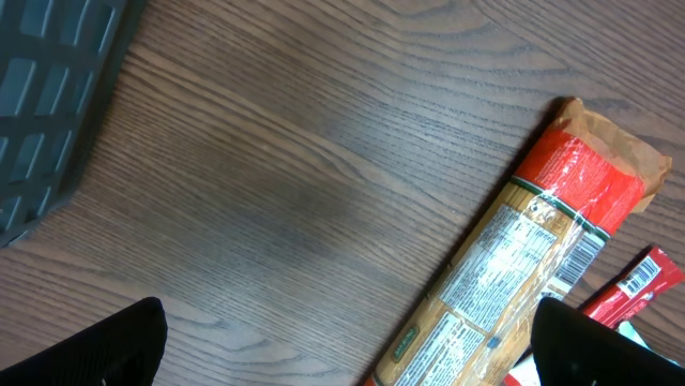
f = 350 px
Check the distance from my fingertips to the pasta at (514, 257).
About 18.0 cm.
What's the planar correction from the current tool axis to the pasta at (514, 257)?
Right 11.5 cm and down 6.9 cm.
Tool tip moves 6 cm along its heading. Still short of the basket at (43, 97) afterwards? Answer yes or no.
Yes.
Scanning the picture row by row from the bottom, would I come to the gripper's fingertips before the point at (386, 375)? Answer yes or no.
No.
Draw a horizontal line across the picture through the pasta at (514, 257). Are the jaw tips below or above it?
Below.
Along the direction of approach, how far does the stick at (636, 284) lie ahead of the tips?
About 13.7 cm.
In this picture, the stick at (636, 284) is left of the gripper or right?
Right.
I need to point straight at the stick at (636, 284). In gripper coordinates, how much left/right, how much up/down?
Right 22.6 cm and down 10.7 cm.
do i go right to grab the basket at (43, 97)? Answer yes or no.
No.
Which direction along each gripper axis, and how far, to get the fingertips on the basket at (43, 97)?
Left 14.2 cm, up 4.2 cm and forward 9.6 cm.
